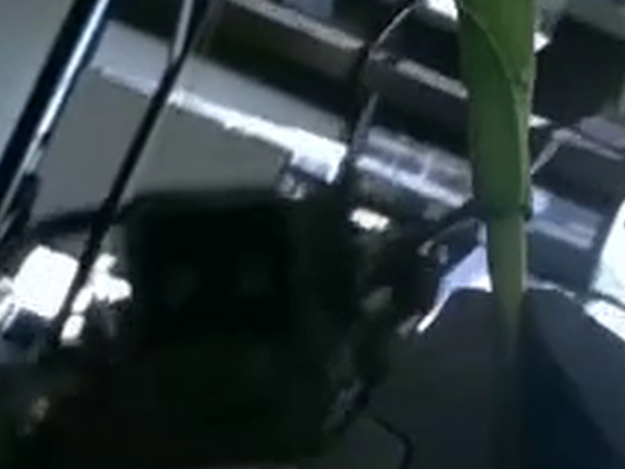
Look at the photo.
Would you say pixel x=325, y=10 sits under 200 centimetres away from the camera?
no

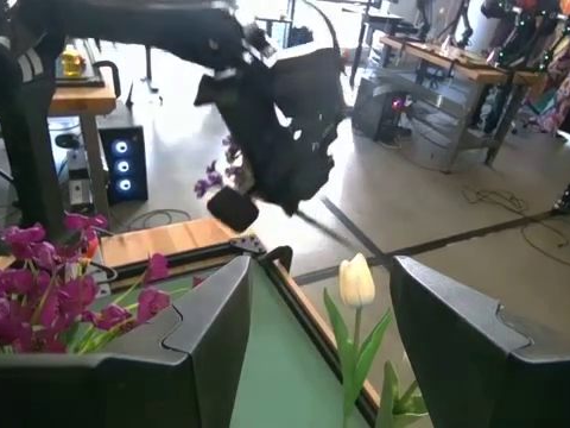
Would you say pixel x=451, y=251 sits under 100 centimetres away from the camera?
no

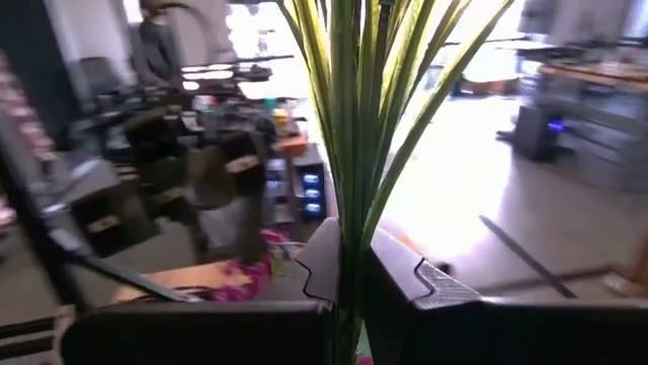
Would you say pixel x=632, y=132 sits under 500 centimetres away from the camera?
yes

